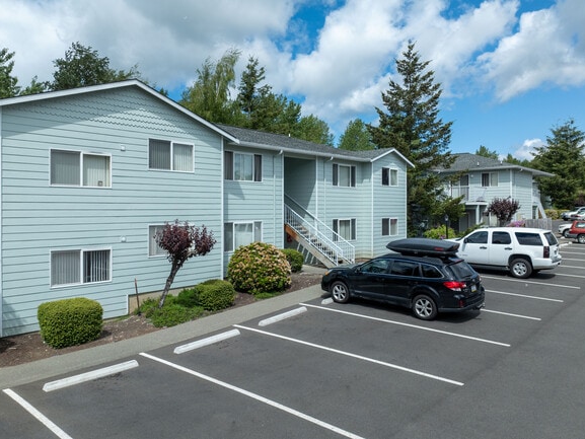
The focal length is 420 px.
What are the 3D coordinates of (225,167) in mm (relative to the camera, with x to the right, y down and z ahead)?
(-2871, -2215, 17827)

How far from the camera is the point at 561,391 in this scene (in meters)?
7.08

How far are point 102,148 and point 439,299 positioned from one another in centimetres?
1128

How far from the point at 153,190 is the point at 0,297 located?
5.64 meters

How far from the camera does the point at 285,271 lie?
15.5 meters

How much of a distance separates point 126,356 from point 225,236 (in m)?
9.01

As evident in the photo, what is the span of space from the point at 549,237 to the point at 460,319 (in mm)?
8763

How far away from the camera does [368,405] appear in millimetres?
6594

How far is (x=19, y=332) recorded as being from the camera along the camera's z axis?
1174cm

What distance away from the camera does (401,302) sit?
39.2ft

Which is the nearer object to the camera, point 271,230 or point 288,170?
point 271,230

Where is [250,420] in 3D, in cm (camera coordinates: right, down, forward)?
(-61, 294, 612)

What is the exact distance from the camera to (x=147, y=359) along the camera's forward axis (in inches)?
347

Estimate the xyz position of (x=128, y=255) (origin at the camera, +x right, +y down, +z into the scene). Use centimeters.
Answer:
(-558, 124, 1404)

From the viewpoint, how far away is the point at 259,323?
36.4 feet

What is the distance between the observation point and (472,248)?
61.8 feet

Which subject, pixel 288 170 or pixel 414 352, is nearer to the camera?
pixel 414 352

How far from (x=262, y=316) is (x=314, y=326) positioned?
1.72 m

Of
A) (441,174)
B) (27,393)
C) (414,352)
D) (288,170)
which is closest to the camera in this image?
(27,393)

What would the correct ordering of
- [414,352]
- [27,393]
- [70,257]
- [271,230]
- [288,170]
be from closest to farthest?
[27,393], [414,352], [70,257], [271,230], [288,170]

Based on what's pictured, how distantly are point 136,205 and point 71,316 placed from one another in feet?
16.5

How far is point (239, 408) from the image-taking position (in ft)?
21.4
